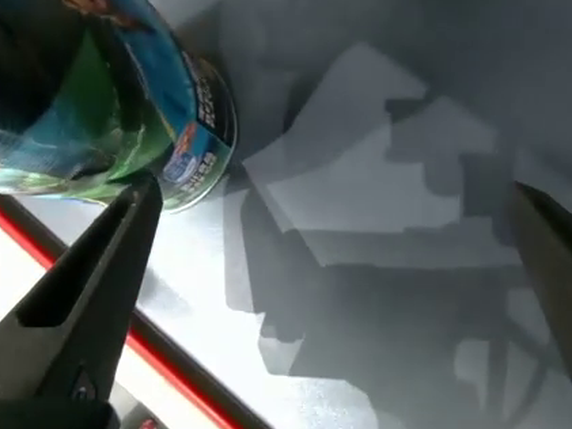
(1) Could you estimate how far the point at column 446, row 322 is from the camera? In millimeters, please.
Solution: Around 168mm.
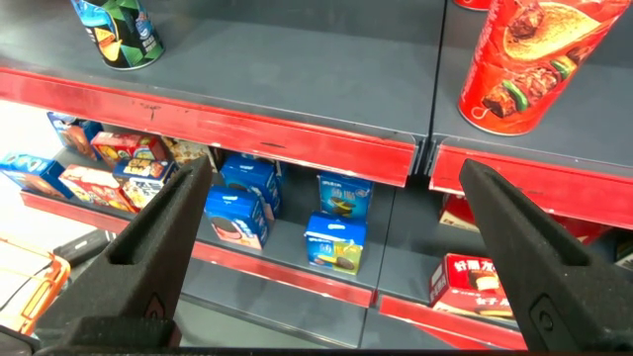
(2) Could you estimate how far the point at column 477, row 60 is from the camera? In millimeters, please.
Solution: Around 249mm.
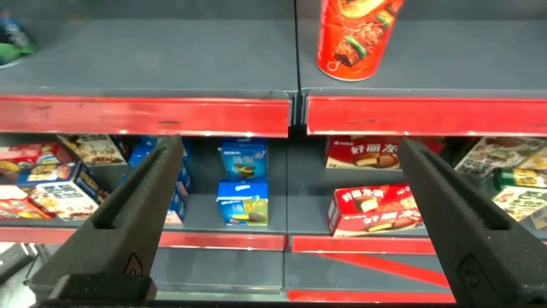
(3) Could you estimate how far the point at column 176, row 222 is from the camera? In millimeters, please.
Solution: Around 617mm.
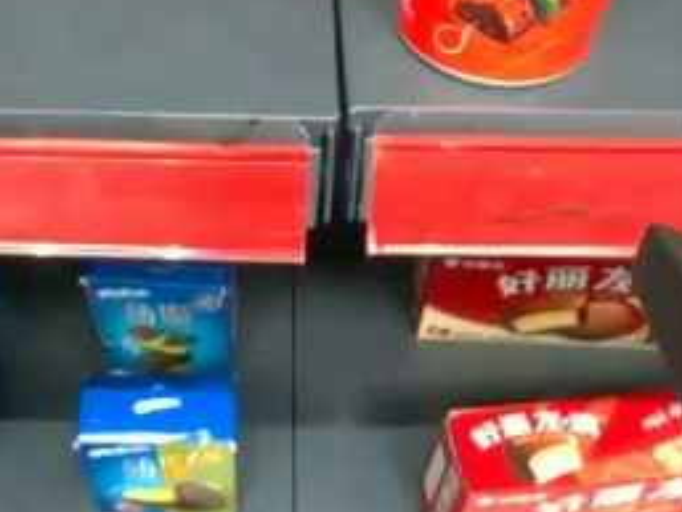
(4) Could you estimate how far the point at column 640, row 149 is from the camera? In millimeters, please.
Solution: Around 297mm.
